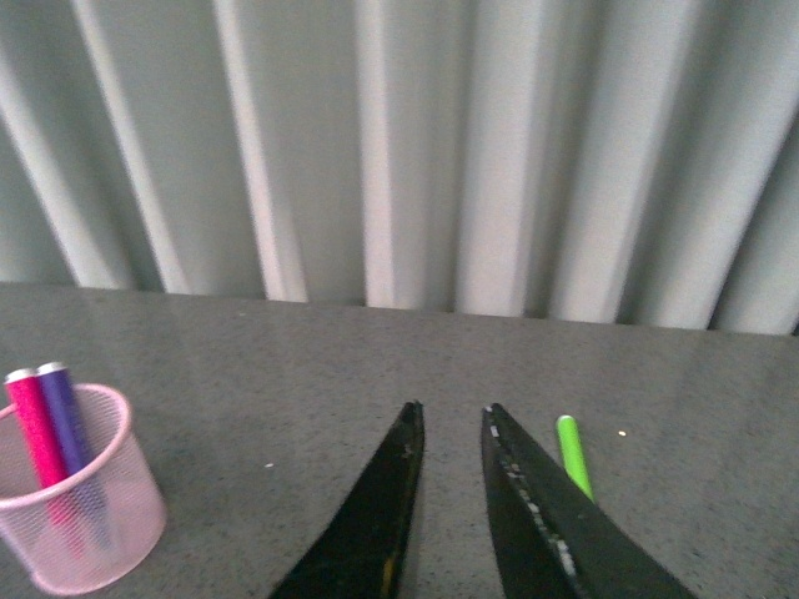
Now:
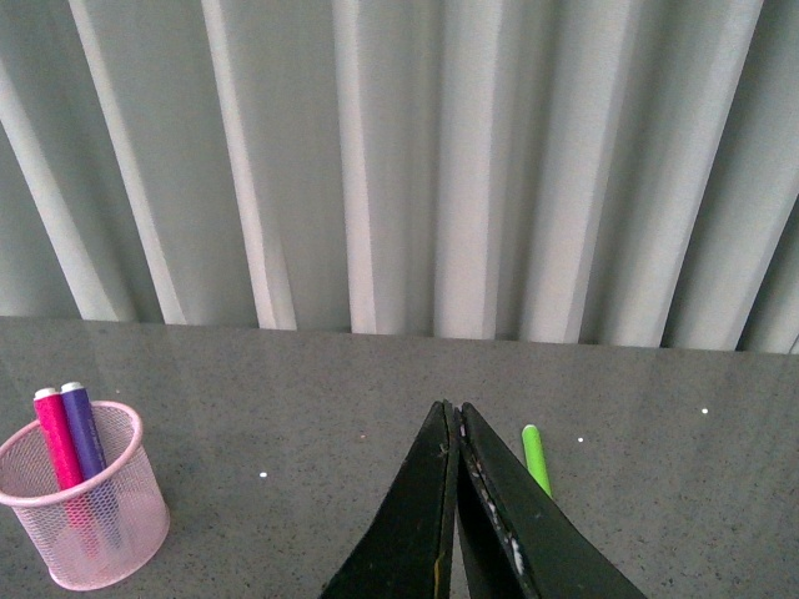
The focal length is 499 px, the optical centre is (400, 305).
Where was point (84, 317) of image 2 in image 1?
[80, 284]
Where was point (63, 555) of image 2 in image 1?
[43, 559]
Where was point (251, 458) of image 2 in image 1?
[256, 446]
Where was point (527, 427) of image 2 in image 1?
[562, 418]
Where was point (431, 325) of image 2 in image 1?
[453, 299]
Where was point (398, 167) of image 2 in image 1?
[424, 123]
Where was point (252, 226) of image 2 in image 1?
[260, 188]
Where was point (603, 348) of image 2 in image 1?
[643, 330]
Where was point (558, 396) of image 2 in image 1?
[595, 382]
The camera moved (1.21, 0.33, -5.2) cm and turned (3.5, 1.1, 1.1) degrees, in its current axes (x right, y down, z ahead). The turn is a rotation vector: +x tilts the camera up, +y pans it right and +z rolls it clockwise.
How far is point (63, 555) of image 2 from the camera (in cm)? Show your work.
In image 1: (43, 559)
Lens distortion: small
Corrected for the turn = (43, 559) rotated by (-3.5, -1.1, -1.1) degrees = (21, 610)
Shift in y = 610 - 555 = 55 px
Pixels from centre = 610 - 305 = 305 px
Depth = (focal length · move down - pixels from centre · move ahead) / shift = (499 · 0.33 - 305 · (-5.2)) / 55 = (164.67 - (-1586)) / 55 = 1750.67 / 55 = 31.8 cm
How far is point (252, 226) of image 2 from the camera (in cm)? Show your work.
In image 1: (260, 188)
Lens distortion: small
Corrected for the turn = (260, 188) rotated by (-3.5, -1.1, -1.1) degrees = (249, 222)
Shift in y = 222 - 226 = -4 px, too small to triangulate
Estimated depth ≈ 56.8 cm
